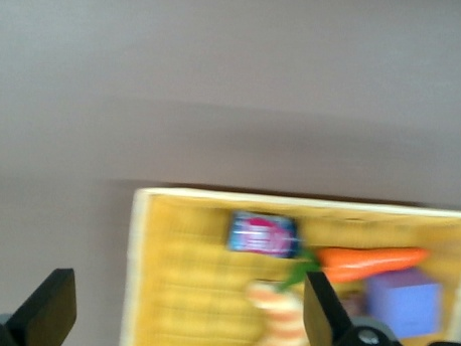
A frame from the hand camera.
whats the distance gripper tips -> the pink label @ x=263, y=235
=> 27.8 cm
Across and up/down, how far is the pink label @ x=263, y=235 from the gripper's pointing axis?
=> right 6.1 cm / down 7.9 cm
